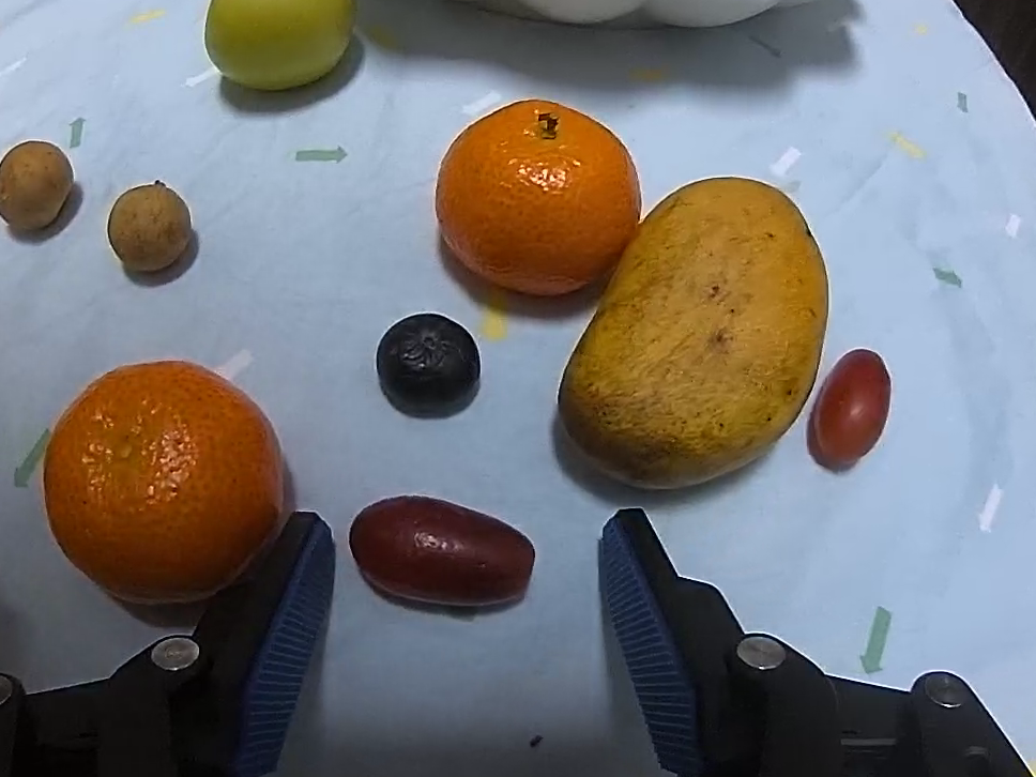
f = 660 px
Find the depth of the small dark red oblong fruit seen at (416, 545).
11 cm

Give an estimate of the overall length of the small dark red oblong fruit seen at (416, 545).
3 cm

